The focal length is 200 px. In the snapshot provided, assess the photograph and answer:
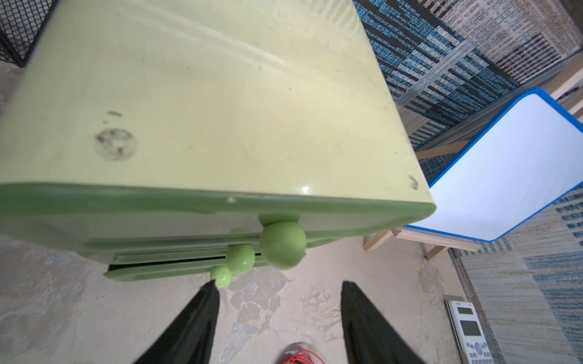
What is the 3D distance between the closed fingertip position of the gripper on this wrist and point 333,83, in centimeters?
9.9

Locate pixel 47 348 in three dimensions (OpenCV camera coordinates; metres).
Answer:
(-0.199, 0.137, 0.173)

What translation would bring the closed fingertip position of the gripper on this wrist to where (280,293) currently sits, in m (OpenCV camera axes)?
(-0.001, 0.096, 0.178)

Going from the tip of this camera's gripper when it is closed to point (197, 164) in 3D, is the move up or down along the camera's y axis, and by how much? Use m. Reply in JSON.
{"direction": "up", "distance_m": 0.054}

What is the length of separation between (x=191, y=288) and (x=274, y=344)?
119mm

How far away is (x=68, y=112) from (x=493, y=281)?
72.6 cm

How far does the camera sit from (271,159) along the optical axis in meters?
0.07

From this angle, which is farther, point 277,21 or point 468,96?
point 468,96

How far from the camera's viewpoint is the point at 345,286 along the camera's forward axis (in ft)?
0.31

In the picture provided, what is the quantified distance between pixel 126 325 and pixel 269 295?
15.1 centimetres

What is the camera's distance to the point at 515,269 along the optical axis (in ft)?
1.45

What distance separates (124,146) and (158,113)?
0.01 metres

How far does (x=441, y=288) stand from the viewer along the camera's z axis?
41.8 cm

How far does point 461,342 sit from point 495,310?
0.582 feet

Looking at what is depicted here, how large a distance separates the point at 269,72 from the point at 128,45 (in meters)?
0.05

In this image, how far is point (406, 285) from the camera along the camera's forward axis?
37.8cm

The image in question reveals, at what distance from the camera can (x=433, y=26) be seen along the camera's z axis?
317mm

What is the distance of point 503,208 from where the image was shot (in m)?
0.34

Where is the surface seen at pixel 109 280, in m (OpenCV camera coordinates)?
(-0.174, 0.098, 0.206)

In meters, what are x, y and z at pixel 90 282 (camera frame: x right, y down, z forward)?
(-0.188, 0.097, 0.200)

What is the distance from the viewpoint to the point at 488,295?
18.65 inches

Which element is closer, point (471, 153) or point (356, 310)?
point (356, 310)

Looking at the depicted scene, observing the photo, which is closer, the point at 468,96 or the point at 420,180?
the point at 420,180

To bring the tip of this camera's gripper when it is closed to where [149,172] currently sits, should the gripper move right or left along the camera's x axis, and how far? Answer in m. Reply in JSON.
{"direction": "left", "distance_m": 0.035}

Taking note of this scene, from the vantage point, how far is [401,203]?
9.8 cm

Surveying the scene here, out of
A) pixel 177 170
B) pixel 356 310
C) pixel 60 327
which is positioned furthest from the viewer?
pixel 60 327

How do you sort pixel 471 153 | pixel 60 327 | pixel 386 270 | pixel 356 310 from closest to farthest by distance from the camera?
pixel 356 310, pixel 60 327, pixel 471 153, pixel 386 270
